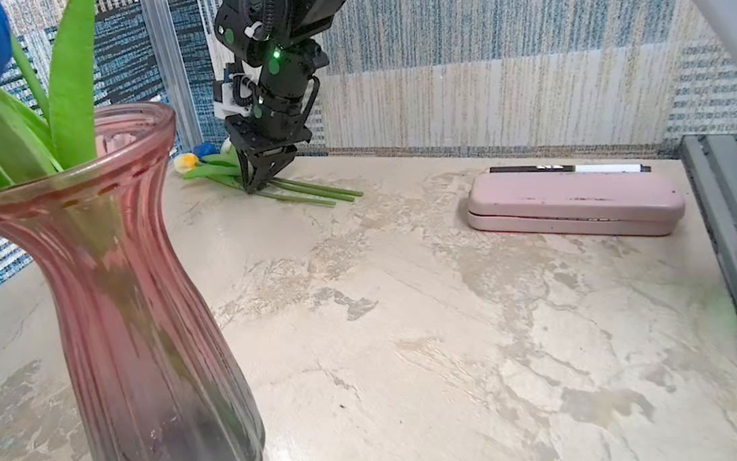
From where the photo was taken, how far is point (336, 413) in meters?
0.316

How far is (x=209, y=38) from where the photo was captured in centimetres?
75.0

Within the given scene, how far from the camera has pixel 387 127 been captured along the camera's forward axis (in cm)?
73.7

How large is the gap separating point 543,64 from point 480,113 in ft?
0.290

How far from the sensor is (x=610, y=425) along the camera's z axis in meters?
0.309

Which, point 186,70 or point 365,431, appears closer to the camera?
point 365,431

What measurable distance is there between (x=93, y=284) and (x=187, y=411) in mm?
82

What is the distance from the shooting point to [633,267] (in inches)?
17.20

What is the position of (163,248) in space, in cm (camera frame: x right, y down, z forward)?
(-9.6, 0.7, 19.4)

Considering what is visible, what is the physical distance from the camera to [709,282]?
1.367 feet

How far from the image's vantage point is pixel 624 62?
61.8cm

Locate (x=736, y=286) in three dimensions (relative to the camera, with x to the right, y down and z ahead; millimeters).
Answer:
(257, 41, 407)

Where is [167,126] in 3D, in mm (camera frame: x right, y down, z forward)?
(-81, -40, 170)

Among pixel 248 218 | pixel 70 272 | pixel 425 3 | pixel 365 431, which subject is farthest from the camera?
pixel 425 3

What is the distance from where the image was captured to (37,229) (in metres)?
0.143

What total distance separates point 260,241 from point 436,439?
0.304 meters

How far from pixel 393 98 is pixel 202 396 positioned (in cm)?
57.4

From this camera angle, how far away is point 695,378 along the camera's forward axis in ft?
1.111

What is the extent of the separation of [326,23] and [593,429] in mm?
411

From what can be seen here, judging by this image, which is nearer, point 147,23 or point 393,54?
point 393,54

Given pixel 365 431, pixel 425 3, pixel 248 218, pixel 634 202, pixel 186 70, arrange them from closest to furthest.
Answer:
pixel 365 431
pixel 634 202
pixel 248 218
pixel 425 3
pixel 186 70

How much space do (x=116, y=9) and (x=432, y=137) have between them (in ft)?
1.773

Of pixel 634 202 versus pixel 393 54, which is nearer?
pixel 634 202
